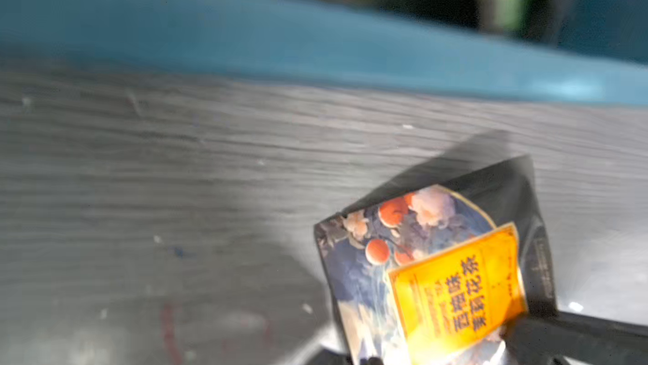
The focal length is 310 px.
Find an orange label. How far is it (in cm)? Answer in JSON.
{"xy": [457, 292], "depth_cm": 10.2}
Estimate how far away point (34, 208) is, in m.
0.068
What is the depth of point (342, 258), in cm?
9.6
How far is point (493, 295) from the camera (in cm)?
10.7
